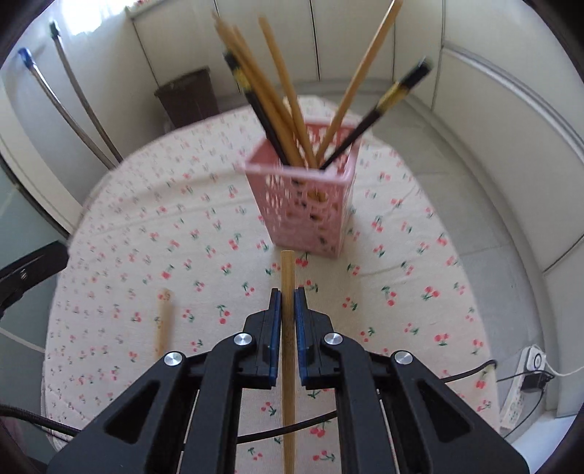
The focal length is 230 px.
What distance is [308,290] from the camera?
0.20 metres

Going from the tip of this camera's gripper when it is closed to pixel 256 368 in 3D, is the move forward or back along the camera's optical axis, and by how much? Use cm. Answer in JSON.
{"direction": "back", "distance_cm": 6.2}

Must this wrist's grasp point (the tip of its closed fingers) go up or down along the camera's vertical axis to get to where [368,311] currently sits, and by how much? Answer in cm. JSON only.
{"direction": "down", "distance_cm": 2.4}

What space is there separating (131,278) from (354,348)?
0.27 meters

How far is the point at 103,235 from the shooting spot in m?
0.28

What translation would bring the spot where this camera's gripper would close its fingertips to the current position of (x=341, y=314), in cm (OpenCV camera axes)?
(4.4, 2.6, 5.0)

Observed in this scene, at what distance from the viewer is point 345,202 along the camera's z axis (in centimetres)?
14.8

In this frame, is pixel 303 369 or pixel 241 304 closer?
pixel 303 369

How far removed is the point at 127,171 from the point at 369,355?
20.49 inches

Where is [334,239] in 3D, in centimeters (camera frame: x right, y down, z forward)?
(3.8, -0.2, 18.1)

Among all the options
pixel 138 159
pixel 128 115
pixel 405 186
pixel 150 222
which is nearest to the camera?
pixel 405 186

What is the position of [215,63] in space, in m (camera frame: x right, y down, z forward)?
(-0.340, -0.834, 0.770)

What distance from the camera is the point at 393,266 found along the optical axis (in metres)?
0.20

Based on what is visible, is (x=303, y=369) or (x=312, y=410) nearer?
(x=303, y=369)

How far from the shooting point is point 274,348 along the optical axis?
7.7 centimetres

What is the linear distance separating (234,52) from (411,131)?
87.1cm

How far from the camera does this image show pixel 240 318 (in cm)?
19.0

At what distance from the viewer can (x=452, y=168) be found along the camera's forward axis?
1.974 feet

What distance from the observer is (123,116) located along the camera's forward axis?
59.8cm

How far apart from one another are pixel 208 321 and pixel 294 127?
7.34 inches

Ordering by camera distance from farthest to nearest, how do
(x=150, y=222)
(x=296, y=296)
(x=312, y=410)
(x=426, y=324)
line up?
(x=150, y=222) → (x=426, y=324) → (x=312, y=410) → (x=296, y=296)

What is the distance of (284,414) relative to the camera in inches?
3.94

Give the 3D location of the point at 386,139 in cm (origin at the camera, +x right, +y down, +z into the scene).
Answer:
(36.4, -37.7, 71.6)

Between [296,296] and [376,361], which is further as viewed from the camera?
[296,296]

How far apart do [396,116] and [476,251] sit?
691mm

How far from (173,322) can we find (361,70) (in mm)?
274

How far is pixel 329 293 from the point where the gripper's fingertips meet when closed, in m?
0.07
